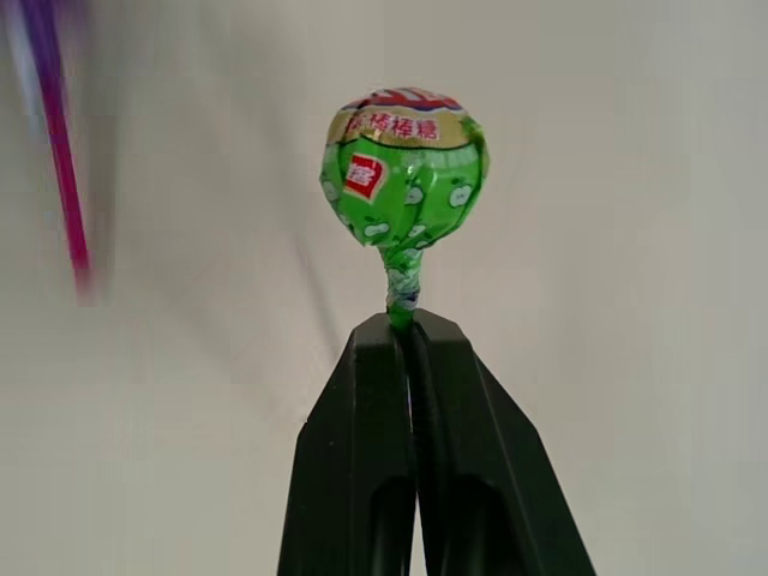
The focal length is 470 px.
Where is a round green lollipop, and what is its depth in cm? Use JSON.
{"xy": [403, 181], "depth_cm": 7.9}
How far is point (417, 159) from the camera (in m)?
0.08
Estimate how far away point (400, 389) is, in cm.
7.0
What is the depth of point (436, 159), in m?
0.08
